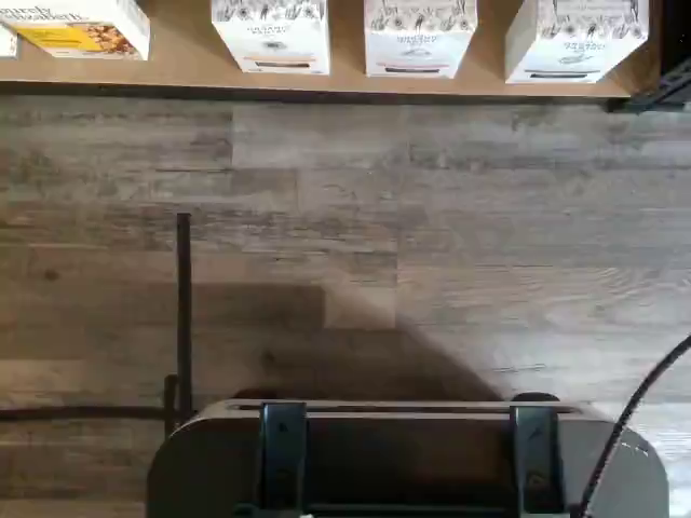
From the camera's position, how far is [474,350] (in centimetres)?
95.5

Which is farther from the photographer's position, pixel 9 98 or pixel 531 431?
pixel 9 98

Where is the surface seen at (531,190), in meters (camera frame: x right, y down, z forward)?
(0.259, -0.118, 0.956)

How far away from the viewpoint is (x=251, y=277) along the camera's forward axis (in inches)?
38.02

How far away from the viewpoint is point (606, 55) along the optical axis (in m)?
0.759

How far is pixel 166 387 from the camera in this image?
38.07 inches

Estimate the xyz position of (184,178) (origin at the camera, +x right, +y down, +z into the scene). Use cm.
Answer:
(-25.4, -13.7, 96.9)

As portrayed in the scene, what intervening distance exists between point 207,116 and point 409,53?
13.48 inches

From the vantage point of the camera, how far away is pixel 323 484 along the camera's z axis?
0.628 meters

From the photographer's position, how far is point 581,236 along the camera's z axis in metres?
0.954

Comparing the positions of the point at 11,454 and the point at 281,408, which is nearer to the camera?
the point at 281,408

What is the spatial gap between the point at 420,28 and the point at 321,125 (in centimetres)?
28.7

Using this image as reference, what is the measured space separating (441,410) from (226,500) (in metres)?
0.227

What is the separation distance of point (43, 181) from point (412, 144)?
1.805 ft

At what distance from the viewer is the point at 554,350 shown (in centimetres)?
95.3

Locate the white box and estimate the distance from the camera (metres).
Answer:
(571,40), 0.710 metres

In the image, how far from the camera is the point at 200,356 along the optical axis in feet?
3.170

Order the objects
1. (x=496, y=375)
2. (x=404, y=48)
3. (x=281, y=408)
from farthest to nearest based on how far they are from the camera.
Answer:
(x=496, y=375) > (x=404, y=48) > (x=281, y=408)
